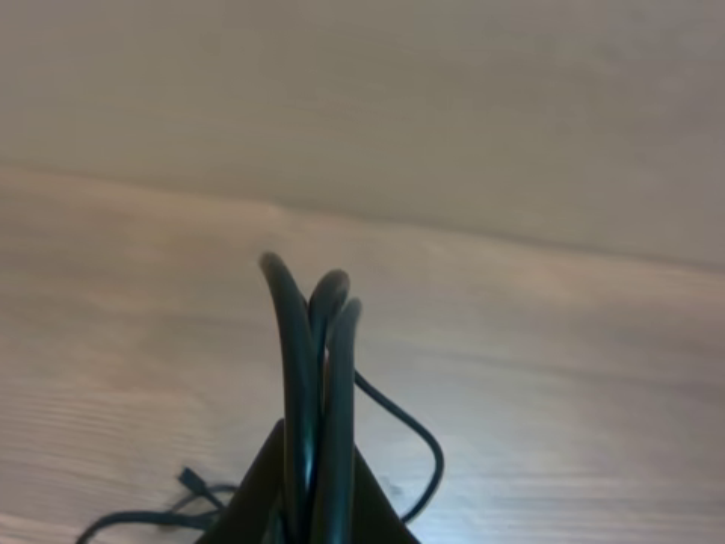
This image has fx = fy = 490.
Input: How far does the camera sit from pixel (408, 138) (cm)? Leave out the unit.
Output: 51.2
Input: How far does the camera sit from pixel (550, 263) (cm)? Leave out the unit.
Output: 59.5
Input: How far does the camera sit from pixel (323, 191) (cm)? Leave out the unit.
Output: 58.1
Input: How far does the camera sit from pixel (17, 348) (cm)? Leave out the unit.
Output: 45.3
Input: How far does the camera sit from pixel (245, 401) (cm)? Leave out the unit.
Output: 45.2
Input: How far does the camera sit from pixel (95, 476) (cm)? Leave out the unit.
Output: 39.6
